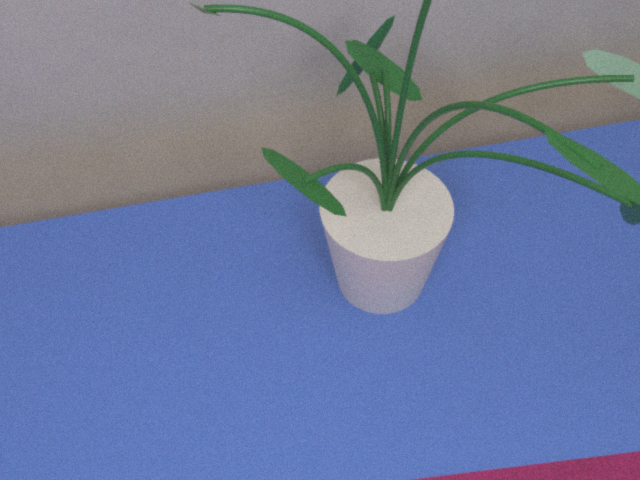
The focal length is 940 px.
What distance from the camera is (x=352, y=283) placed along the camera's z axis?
0.616m

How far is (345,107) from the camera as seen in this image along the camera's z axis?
2.504 feet

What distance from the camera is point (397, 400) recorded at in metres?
0.601

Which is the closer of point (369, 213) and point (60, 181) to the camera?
point (369, 213)

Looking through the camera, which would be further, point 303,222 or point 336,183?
point 303,222

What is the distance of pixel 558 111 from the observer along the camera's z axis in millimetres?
826

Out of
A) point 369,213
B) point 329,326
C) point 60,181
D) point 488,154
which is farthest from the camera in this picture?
point 60,181

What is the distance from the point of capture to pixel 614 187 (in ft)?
1.310

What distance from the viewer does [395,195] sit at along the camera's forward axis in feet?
1.909

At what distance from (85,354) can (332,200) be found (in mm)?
212

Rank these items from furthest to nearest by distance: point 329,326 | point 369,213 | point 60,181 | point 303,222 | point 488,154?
point 60,181, point 303,222, point 329,326, point 369,213, point 488,154

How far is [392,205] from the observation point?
1.941 feet

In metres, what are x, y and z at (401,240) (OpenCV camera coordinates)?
(0.050, 0.000, 0.583)

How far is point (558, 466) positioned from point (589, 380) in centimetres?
6.7

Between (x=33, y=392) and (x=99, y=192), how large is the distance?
0.719 ft

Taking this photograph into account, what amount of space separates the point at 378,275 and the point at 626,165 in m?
0.253

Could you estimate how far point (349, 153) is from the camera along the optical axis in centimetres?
80.7

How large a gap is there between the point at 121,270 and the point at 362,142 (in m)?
0.245

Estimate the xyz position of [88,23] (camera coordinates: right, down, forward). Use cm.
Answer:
(-15.8, -14.8, 64.6)

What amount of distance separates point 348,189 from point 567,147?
21.3 cm

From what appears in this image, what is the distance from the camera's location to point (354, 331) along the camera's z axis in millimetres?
633

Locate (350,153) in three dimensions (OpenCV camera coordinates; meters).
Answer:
(0.026, -0.074, 0.807)

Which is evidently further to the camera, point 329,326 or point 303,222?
point 303,222
